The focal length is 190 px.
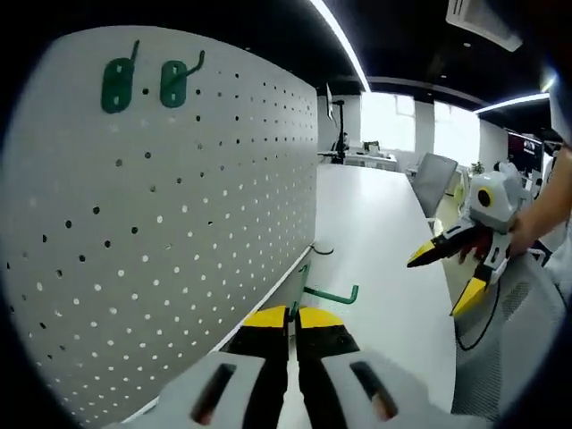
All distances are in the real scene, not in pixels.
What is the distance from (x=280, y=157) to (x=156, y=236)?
0.660 ft

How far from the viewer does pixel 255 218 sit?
0.808 feet

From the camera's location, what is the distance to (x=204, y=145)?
152 millimetres

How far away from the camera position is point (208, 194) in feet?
0.56

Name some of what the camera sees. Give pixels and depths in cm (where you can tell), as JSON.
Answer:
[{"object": "dark cable", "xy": [323, 256]}, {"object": "green hook", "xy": [322, 293]}, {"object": "white pegboard", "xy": [179, 214], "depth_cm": 14.5}]

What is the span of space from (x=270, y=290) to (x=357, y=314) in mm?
160

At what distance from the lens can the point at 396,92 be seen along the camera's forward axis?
149.17 inches

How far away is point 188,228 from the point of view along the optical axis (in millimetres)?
156

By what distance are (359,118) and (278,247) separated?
18.027 feet

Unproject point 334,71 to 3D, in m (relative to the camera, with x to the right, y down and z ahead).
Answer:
(1.102, -3.492, 3.419)

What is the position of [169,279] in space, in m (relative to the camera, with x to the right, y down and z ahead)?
(-0.109, 0.056, 0.142)

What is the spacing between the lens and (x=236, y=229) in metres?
0.22

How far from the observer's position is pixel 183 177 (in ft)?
0.47

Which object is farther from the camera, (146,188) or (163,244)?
(163,244)

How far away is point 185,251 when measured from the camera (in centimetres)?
15.6

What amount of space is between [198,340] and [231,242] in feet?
0.44

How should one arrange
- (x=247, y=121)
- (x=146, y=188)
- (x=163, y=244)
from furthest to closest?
(x=247, y=121) > (x=163, y=244) > (x=146, y=188)

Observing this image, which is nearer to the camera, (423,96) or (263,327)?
(263,327)
